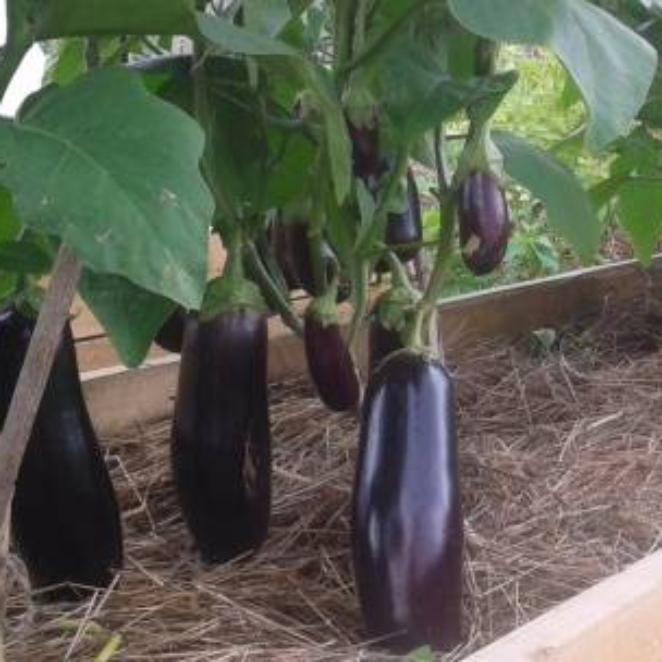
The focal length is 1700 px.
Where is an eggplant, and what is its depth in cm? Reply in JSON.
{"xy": [408, 508], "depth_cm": 118.8}
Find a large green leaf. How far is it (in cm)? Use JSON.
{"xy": [552, 29], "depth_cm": 105.1}
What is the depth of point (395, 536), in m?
1.182
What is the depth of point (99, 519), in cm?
124.9
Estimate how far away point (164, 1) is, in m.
0.970
